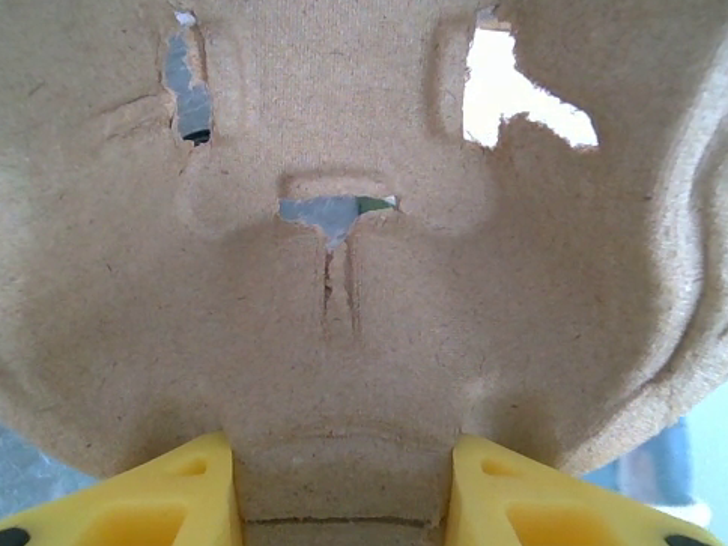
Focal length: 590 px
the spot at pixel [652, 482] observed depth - 46.3 cm
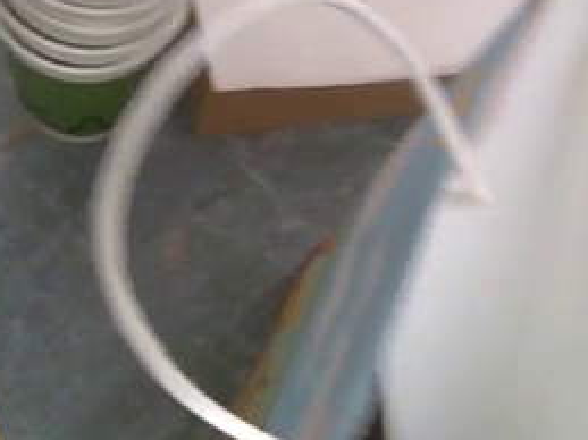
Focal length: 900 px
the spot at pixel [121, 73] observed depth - 37.6 cm
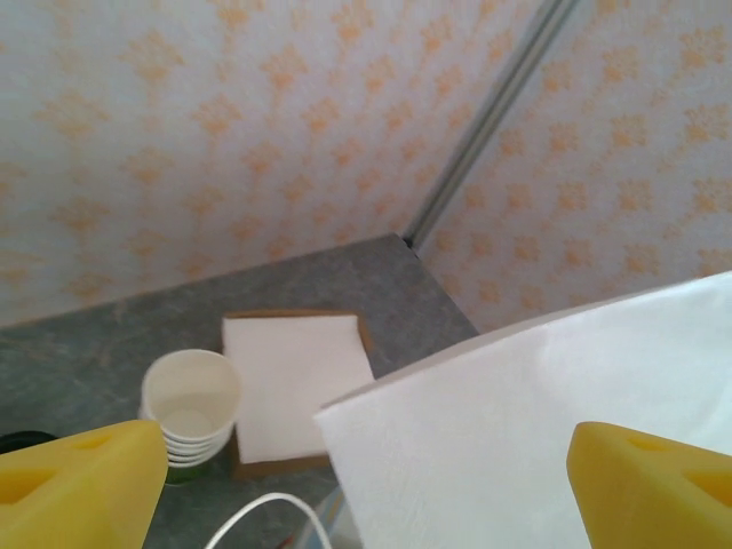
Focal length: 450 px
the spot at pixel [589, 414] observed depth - 18.3 cm
